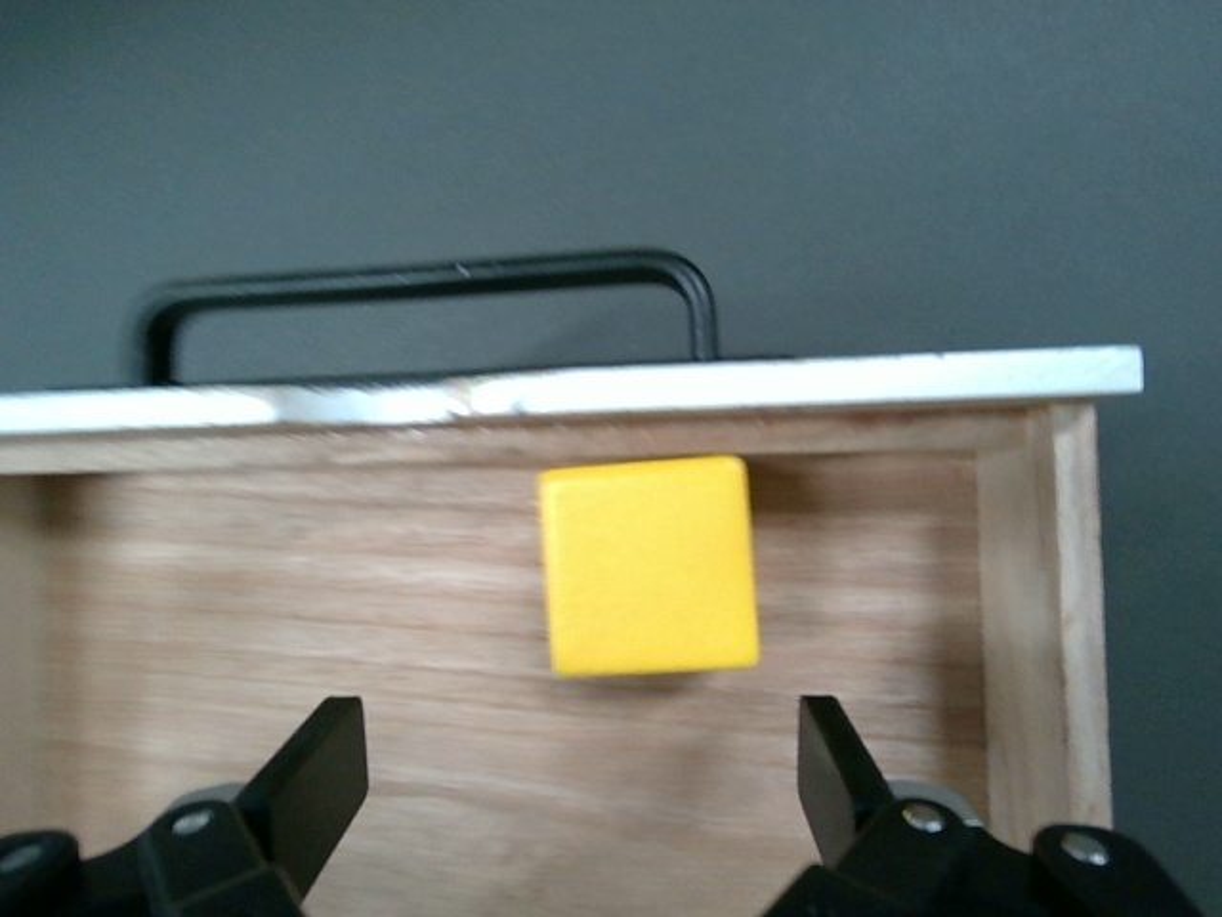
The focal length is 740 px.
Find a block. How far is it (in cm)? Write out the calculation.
Location: (646, 539)
Endpoints: (641, 463), (656, 671)
Size in the image = √((656 - 641)² + (671 - 463)²) = 209 px
Real size ≈ 5.0 cm
Depth = focal length × real size / size in the image = 740 × 5.0 / 209 = 17.7 cm
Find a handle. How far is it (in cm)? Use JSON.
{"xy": [176, 304], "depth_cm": 21.1}
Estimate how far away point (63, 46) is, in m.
0.345
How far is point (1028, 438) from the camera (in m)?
0.176
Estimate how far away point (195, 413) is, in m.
0.174
